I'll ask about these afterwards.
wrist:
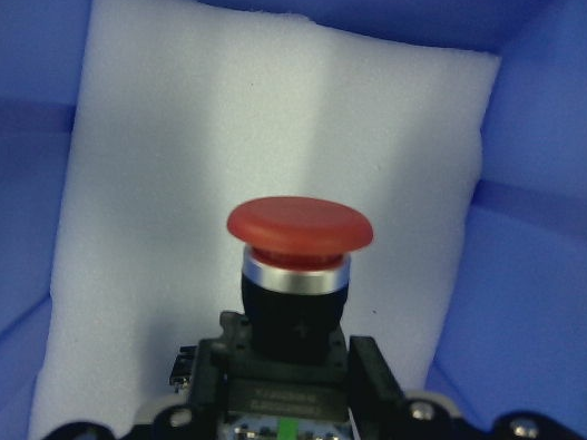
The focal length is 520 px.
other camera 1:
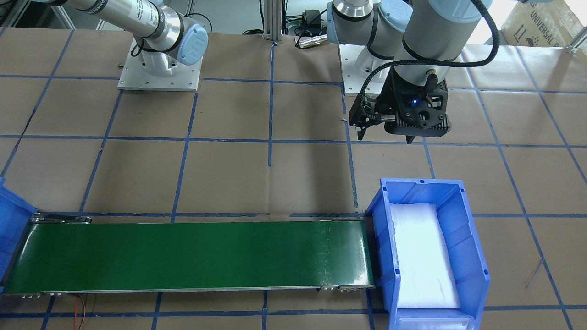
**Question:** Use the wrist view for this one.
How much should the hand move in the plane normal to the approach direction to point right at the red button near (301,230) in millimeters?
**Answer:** 4 mm right, then 45 mm up.

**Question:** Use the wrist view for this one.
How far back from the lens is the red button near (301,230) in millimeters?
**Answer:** 148 mm.

